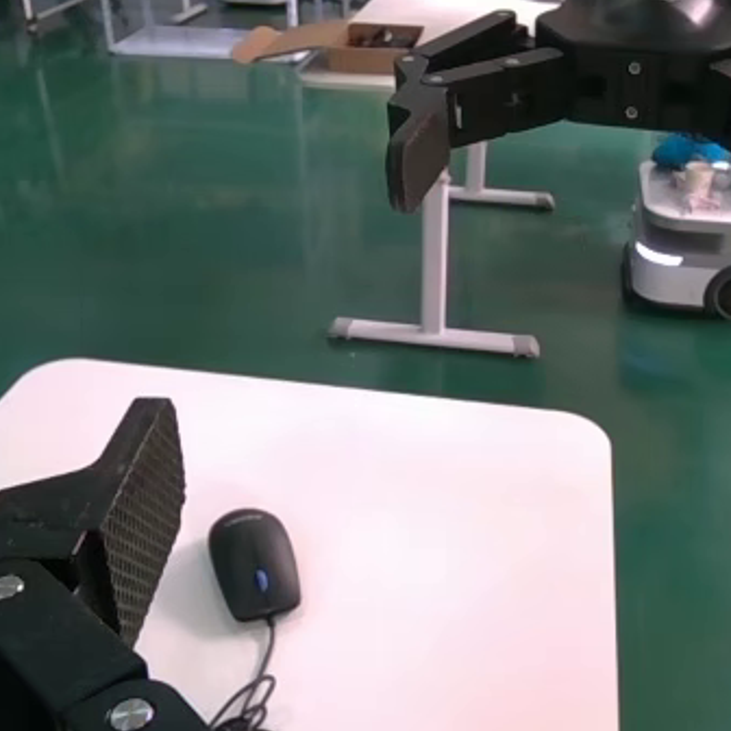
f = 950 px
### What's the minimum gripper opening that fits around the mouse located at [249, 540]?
Something like 5.3 cm.

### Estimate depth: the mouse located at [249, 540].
63.2 cm.

